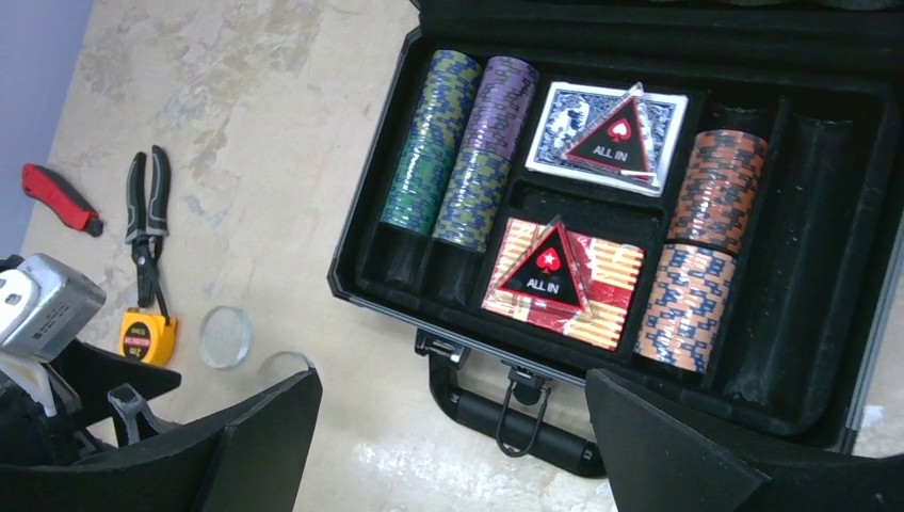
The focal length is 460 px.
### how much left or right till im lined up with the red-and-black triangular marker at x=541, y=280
right by 0.056 metres

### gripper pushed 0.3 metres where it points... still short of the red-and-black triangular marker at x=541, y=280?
no

